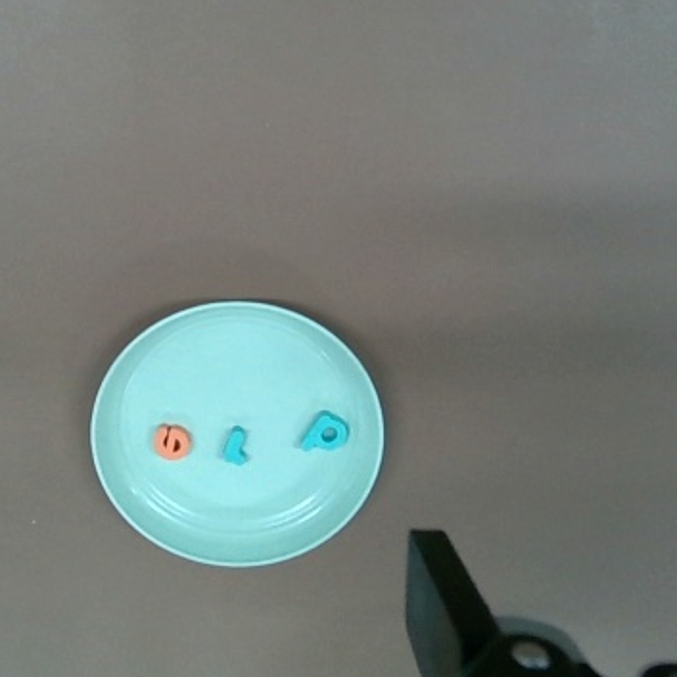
Q: If the end effector travels 200 mm straight along where it's pointed, does it stop short of the mint-green plate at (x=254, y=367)?
A: yes
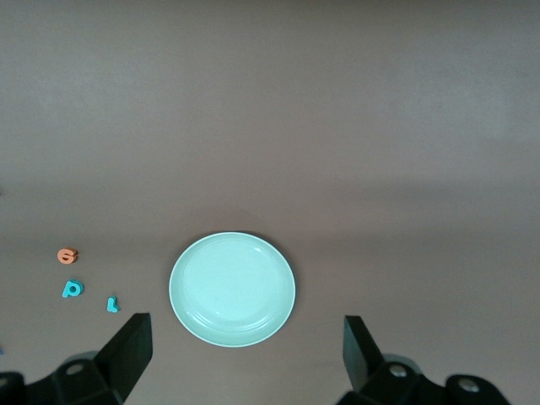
Q: If the end effector travels 200 mm straight along where it's pointed, does it stop short of the mint-green plate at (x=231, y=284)?
A: yes
